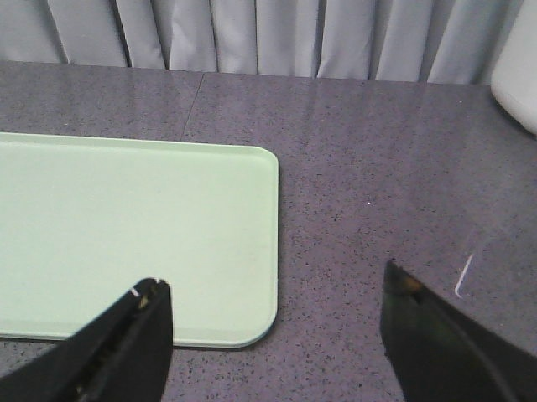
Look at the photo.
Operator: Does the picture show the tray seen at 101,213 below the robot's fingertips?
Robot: No.
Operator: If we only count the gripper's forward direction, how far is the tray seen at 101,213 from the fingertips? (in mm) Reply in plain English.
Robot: Along where the gripper points, the separation between its tips and the tray seen at 101,213 is 279 mm.
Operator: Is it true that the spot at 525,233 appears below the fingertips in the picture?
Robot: No.
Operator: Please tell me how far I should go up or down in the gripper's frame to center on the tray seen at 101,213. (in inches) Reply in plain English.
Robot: For the arm to point straight at the tray seen at 101,213, its up/down shift in the gripper frame is 3.7 in down.
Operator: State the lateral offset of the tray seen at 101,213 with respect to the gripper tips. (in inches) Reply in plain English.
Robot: Centering the tool tip on the tray seen at 101,213 calls for a sideways translation of 6.6 in left.
